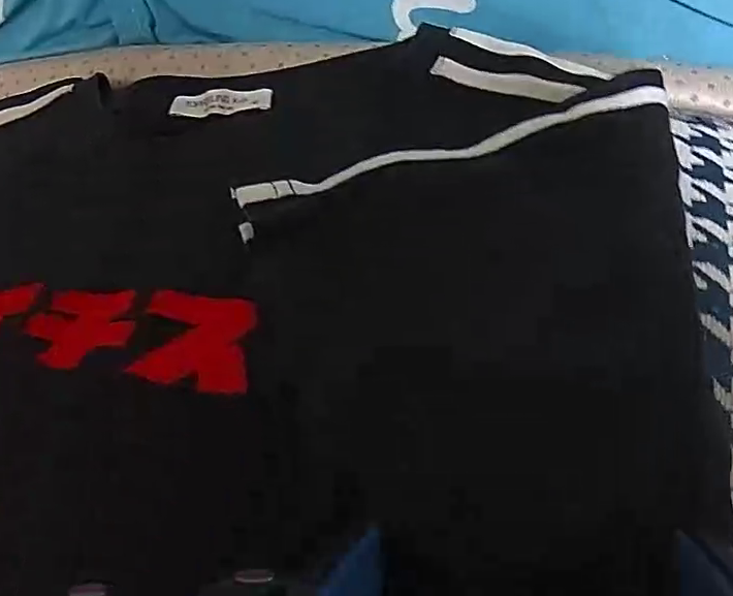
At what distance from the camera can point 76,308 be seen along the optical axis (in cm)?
23.5

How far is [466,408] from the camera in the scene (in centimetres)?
17.5

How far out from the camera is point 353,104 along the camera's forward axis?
0.286 m

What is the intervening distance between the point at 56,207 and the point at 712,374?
23.4 cm

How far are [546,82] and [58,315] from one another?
0.191 metres

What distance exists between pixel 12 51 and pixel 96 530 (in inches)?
12.55

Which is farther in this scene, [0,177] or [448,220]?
[0,177]

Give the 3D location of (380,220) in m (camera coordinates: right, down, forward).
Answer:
(0.004, -0.023, 0.230)

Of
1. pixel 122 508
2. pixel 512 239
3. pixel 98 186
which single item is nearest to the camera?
pixel 122 508

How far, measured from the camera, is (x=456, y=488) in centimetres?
16.1

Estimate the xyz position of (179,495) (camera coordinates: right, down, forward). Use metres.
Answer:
(-0.048, 0.047, 0.183)

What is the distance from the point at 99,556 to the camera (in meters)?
0.174

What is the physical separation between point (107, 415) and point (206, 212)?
82mm

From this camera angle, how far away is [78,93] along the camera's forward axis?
335 millimetres

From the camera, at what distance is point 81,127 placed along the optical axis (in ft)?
1.023

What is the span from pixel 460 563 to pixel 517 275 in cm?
8.5

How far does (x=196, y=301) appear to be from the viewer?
0.228 m

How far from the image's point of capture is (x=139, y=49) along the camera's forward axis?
0.358 meters

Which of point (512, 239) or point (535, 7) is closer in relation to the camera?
point (512, 239)

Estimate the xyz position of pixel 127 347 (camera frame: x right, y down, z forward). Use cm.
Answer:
(-7.1, 1.3, 22.0)

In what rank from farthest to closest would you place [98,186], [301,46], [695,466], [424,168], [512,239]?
[301,46] > [98,186] > [424,168] > [512,239] > [695,466]

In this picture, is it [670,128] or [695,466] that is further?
[670,128]

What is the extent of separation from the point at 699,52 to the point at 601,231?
140mm
